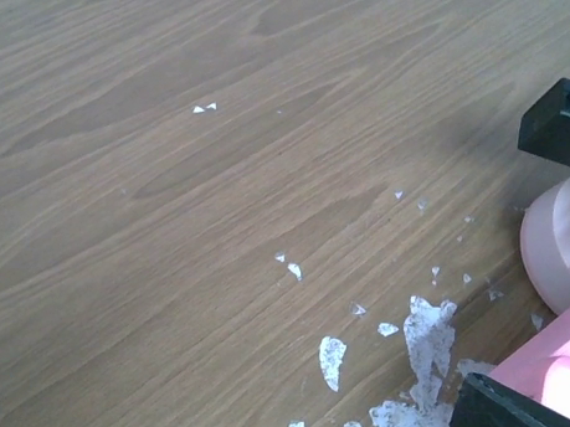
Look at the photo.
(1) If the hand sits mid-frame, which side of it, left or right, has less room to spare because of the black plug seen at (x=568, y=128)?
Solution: right
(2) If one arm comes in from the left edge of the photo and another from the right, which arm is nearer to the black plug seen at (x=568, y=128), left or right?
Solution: right
